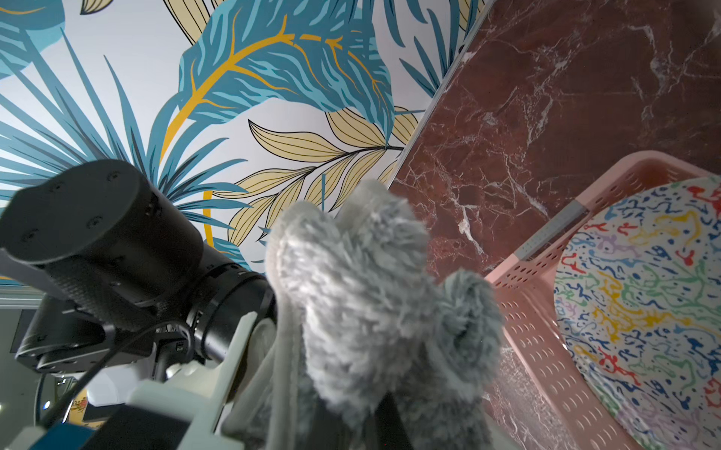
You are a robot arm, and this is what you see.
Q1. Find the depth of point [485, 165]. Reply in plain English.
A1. 439 mm from the camera.

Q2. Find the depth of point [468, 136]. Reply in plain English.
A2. 477 mm from the camera.

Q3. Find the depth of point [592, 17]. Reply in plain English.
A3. 349 mm from the camera.

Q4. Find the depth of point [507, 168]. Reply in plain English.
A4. 407 mm from the camera.

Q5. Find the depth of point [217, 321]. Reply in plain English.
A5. 159 mm from the camera.

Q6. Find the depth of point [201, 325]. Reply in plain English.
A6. 161 mm from the camera.

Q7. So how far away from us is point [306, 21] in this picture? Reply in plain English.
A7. It's 447 mm away.

